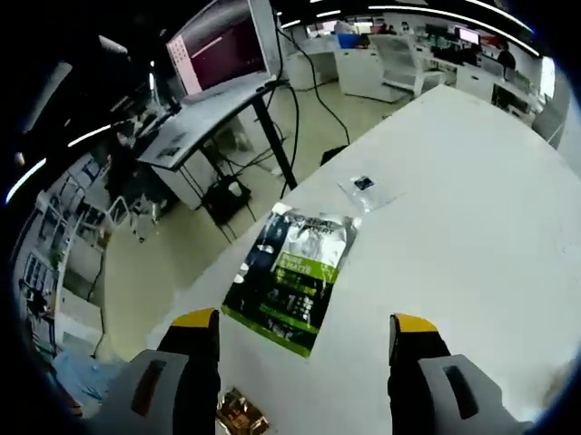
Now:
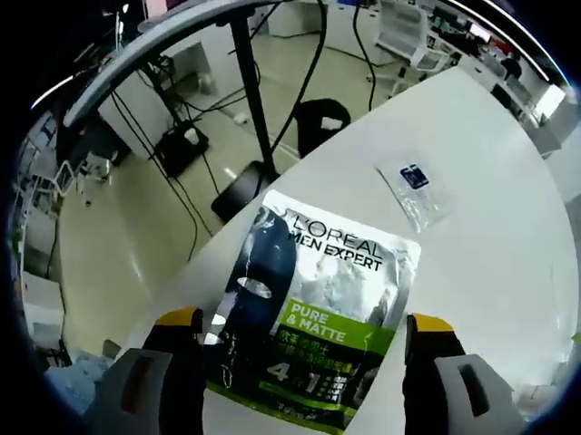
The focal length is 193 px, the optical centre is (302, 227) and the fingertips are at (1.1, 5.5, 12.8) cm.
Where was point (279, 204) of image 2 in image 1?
[281, 209]
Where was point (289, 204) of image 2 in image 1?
[286, 209]
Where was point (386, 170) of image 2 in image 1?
[344, 183]
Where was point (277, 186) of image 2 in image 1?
[281, 201]
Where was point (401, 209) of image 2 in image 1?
[351, 203]
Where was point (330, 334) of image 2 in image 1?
[302, 269]
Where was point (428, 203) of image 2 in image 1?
[373, 196]
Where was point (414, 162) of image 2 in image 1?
[365, 174]
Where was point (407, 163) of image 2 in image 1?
[360, 176]
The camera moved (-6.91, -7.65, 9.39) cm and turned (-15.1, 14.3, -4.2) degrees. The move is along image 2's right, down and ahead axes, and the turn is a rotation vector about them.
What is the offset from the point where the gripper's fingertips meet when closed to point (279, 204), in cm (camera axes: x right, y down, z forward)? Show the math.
Match in image 1: (281, 209)
Lens distortion: small
With the camera's turn undone = (281, 209) rotated by (15.1, -14.3, 4.2) degrees = (230, 148)
Parallax in y = 148 - 204 = -56 px
Pixels from centre = 148 - 227 = -79 px
Depth = (focal length × move down - pixels from centre × move ahead) / parallax = (193 × (-7.65) - (-79) × 9.39) / (-56) = (-1476.45 - (-741.81)) / (-56) = -734.64 / (-56) = 13.1 cm
Right of the camera = (x - centre x) × depth / focal length = (279 - 302) × 13.1 / 193 = -1.6 cm
Down from the camera = (y - centre y) × depth / focal length = (204 - 227) × 13.1 / 193 = -1.6 cm
From the fingertips = (right, down, depth) - fingertips = (-1.6, -1.6, 13.1) - (1.1, 5.5, 12.8) = (-2.7, -7.1, 0.3) cm
Is that point where the fingertips would close? no
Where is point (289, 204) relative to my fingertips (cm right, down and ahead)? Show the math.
Match in image 1: (286, 209)
Lens distortion: small
With the camera's turn undone = (286, 209) rotated by (15.1, -14.3, 4.2) degrees = (236, 149)
Parallax in y = 149 - 204 = -55 px
Pixels from centre = 149 - 227 = -78 px
Depth = (focal length × move down - pixels from centre × move ahead) / parallax = (193 × (-7.65) - (-78) × 9.39) / (-55) = (-1476.45 - (-732.42)) / (-55) = -744.03 / (-55) = 13.5 cm
Right of the camera = (x - centre x) × depth / focal length = (289 - 302) × 13.5 / 193 = -0.9 cm
Down from the camera = (y - centre y) × depth / focal length = (204 - 227) × 13.5 / 193 = -1.6 cm
From the fingertips = (right, down, depth) - fingertips = (-0.9, -1.6, 13.5) - (1.1, 5.5, 12.8) = (-2.0, -7.1, 0.7) cm
Is that point where the fingertips would close? no
